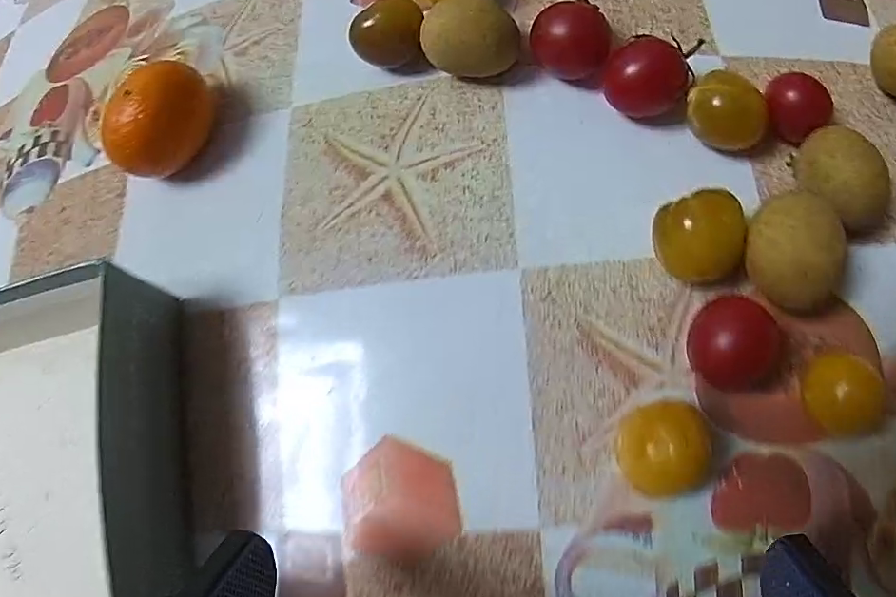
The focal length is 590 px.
Taking max over x of the image's centre point and the red cherry tomato at (796, 97), which would be picked, the object or the centre?
the object
After rotating the frame by 180°, which direction from the yellow cherry tomato at (659, 440), right or left, would you look to find the red cherry tomato at (796, 97)?
left
